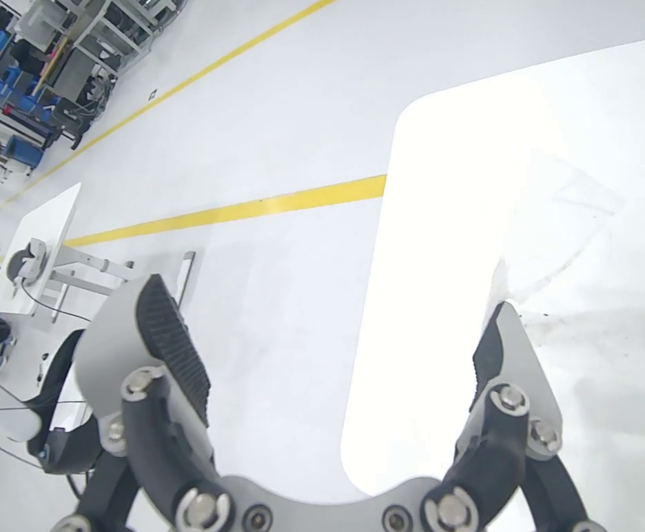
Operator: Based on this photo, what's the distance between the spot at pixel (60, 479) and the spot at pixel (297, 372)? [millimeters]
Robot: 1743 millimeters
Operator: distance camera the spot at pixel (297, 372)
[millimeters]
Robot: 1209 millimeters
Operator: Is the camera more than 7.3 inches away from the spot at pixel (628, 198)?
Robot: Yes
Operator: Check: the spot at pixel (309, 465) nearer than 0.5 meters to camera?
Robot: No
